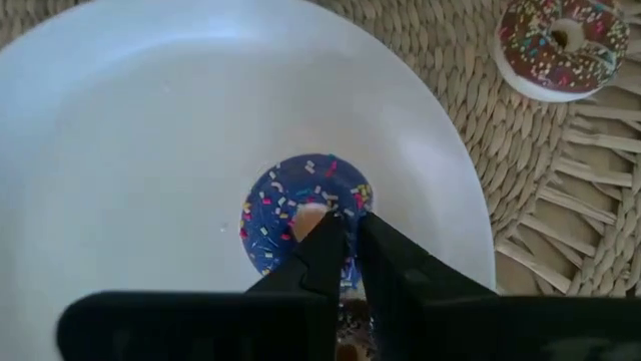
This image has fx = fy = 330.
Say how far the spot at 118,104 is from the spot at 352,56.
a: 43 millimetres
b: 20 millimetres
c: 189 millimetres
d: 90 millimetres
d
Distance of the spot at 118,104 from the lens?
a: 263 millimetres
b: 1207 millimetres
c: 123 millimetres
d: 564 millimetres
c
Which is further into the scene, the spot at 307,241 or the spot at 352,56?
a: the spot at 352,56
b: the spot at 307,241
a
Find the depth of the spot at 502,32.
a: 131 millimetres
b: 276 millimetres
a
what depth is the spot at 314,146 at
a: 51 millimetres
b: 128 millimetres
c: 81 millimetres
b
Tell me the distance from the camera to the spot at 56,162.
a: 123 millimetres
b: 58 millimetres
a
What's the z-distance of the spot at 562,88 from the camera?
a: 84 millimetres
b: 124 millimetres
b
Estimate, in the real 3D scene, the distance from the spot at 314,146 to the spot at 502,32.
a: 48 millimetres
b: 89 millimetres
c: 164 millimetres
b
